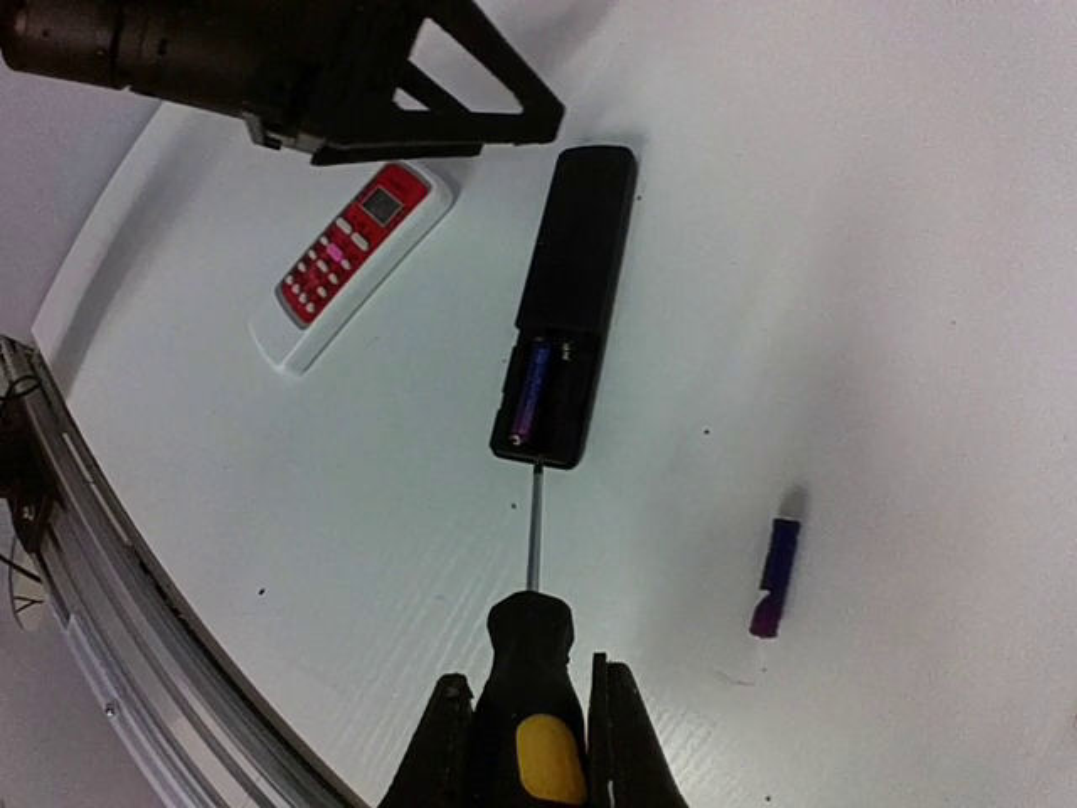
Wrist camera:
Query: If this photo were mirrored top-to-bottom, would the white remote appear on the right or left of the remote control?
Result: Left
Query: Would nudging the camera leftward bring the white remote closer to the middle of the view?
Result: Yes
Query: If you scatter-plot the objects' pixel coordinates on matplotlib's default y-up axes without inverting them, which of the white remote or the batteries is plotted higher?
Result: The batteries
